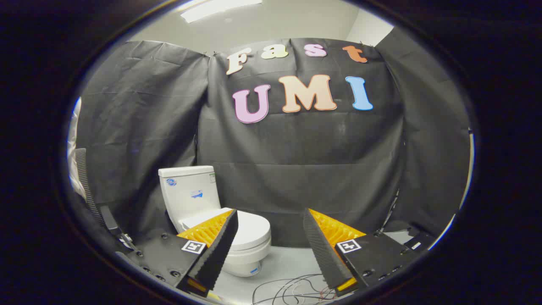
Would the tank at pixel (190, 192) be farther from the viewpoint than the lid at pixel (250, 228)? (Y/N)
Y
